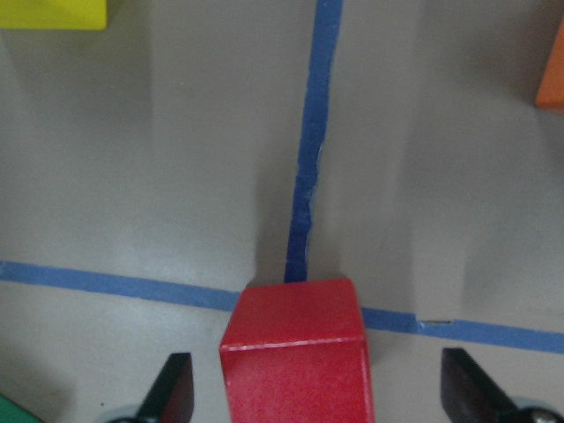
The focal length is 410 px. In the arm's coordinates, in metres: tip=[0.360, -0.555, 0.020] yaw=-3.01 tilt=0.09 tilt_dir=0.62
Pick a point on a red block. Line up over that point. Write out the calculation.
Red block: at (294, 350)
Spot straight below the gripper: (313, 359)
Gap right in the image ~ -0.005 m
Gap up in the image ~ 0.016 m
Image right, in the arm's axes = (cos(yaw), sin(yaw)) = (cos(-3.01), sin(-3.01)) = (-0.991, -0.131)
Image up, in the arm's axes = (-sin(yaw), cos(yaw)) = (0.131, -0.991)
Move = gap right * image right + gap up * image up = -0.005 * (-0.991, -0.131) + 0.016 * (0.131, -0.991) = (0.007, -0.015) m
Goal = tip + move = (0.360, -0.555) + (0.007, -0.015) = (0.367, -0.570) m
Distance to move = sqrt(0.007**2 + (-0.015)**2) = 0.017 m
Lined up already (within 0.02 m)? 0.017 < 0.02, so yes
